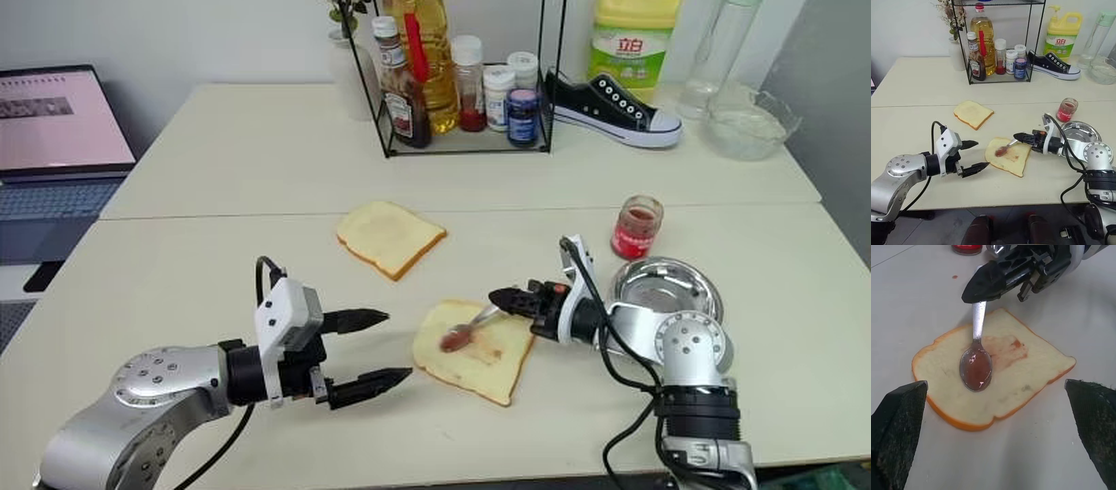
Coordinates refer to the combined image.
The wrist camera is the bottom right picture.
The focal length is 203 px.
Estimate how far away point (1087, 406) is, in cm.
8.1
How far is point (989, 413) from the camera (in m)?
0.16
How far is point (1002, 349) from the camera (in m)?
0.21
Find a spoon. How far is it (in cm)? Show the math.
Position in the image: (976, 360)
Endpoints: (975, 303), (975, 391)
Size in pixels = 391 − 303 = 88 px
Actual size ≈ 8.3 cm
Depth = focal length × actual size ÷ size in pixels = 203 × 8.3 ÷ 88 = 19.1 cm
